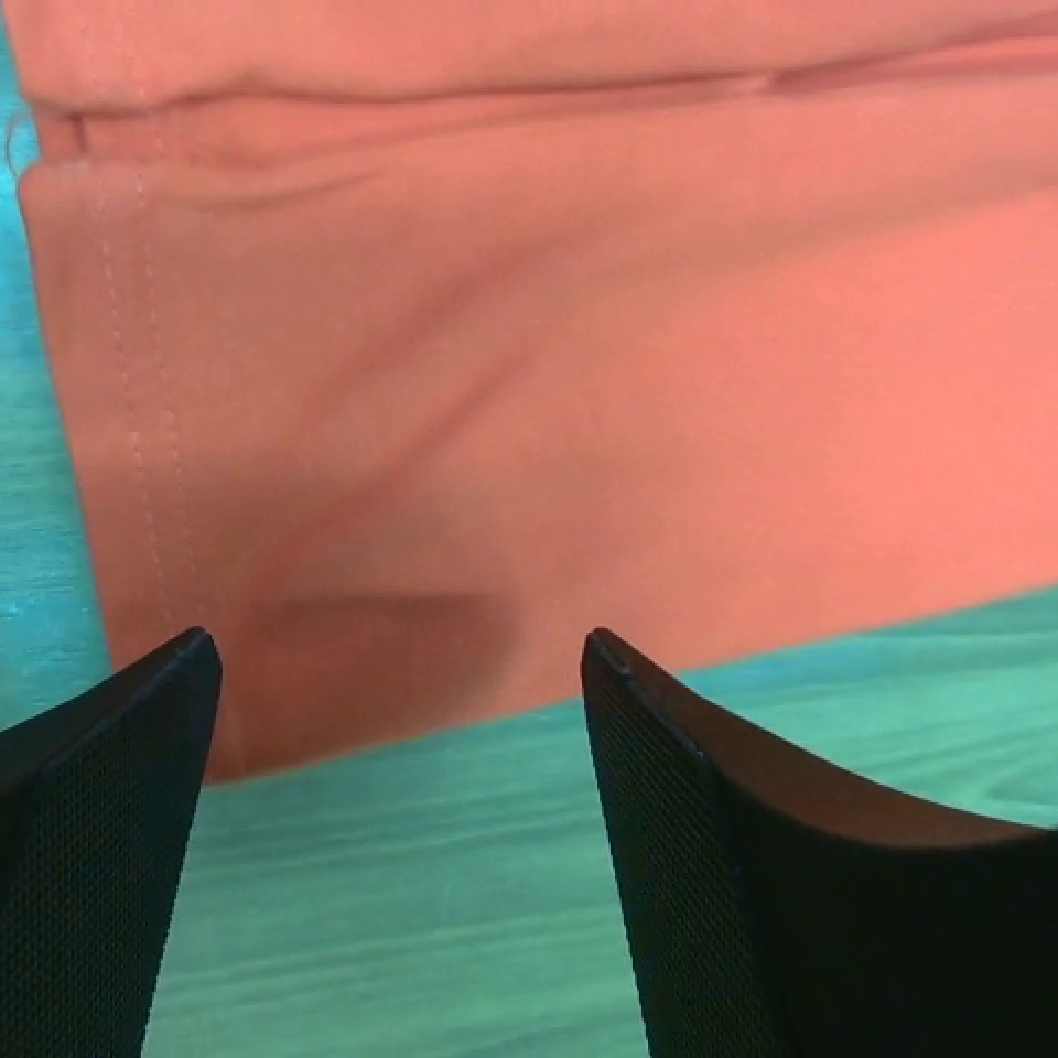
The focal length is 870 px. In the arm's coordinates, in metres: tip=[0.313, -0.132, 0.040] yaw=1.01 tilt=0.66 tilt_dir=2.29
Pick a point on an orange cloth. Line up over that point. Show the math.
Orange cloth: pixel (486, 331)
Where the gripper would land: (376, 611)
Gap right in the image ≈ 0.021 m
Gap up in the image ≈ 0.053 m
Image right, in the arm's axes = (cos(yaw), sin(yaw)) = (cos(1.01), sin(1.01)) = (0.532, 0.847)
Image up, in the arm's axes = (-sin(yaw), cos(yaw)) = (-0.847, 0.532)
Move = gap right × image right + gap up × image up = 0.021 × (0.532, 0.847) + 0.053 × (-0.847, 0.532) = (-0.034, 0.046) m
Goal = tip + move = (0.313, -0.132) + (-0.034, 0.046) = (0.279, -0.086) m
Distance to move = √((-0.034)² + 0.046²) = 0.057 m
Lined up before moving (within 0.02 m)? 0.057 ≥ 0.02, so no
